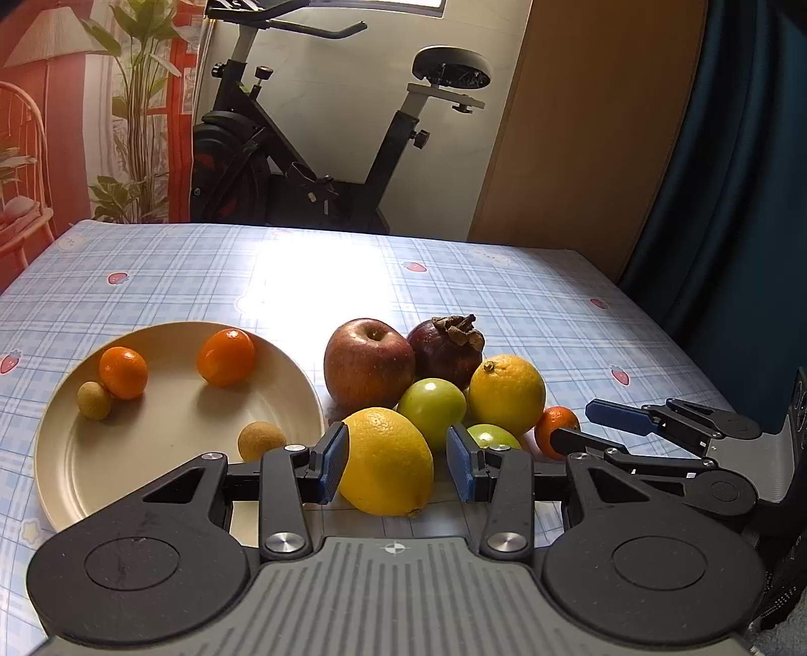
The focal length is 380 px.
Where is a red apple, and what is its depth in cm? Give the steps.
Pixel: (368, 370)
Endpoints: (323, 368), (414, 359)
Size in the image = √((414 − 323)² + (368 − 359)²) = 91 px
Real size ≈ 6.0 cm
Distance = focal length × real size ÷ size in the image = 380 × 6.0 ÷ 91 = 25.1 cm
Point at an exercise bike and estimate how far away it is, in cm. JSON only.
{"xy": [233, 185], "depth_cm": 106.4}
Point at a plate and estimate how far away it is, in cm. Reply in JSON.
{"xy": [88, 463], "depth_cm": 17.0}
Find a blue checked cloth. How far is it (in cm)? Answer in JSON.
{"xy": [105, 281], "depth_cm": 32.2}
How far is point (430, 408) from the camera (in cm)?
22.9
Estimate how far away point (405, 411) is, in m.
0.234
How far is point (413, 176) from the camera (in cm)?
120.8
